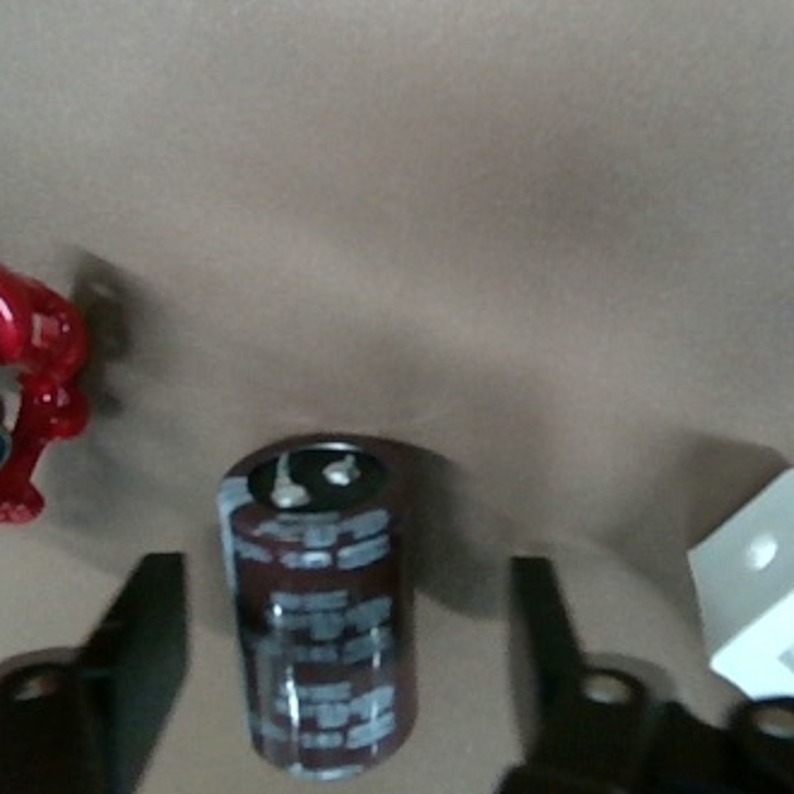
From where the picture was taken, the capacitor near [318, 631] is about 14 cm away.
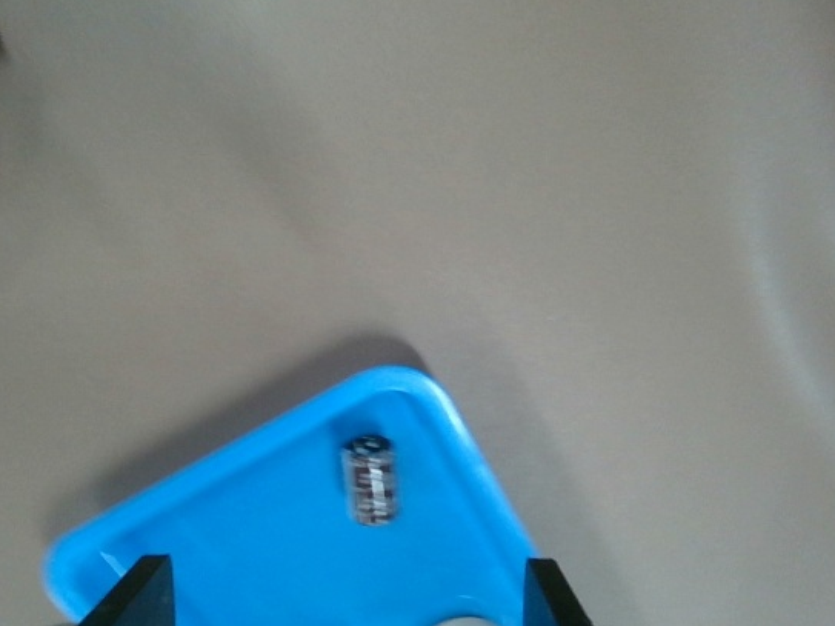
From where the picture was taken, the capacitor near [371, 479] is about 34 cm away.
